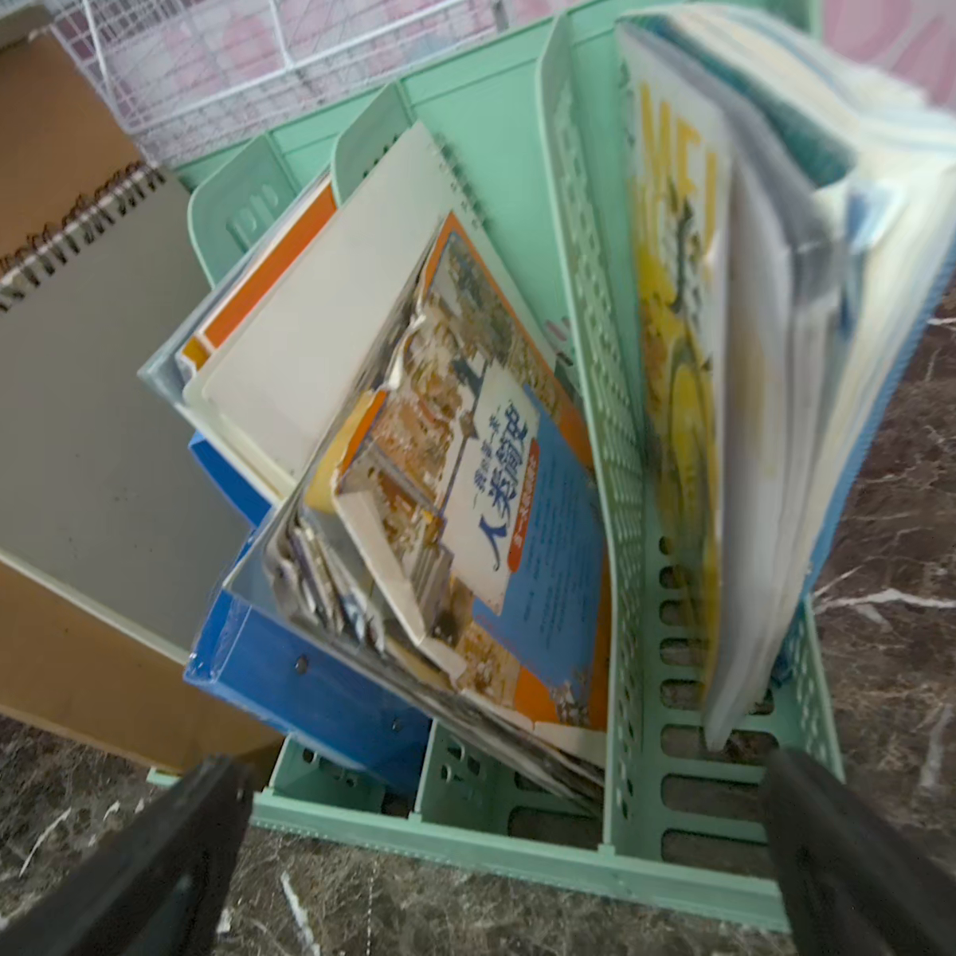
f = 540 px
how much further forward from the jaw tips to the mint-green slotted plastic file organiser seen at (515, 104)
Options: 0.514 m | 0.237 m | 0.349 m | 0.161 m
0.237 m
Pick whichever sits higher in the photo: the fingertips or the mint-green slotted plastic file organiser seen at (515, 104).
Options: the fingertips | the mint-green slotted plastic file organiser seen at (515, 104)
the mint-green slotted plastic file organiser seen at (515, 104)
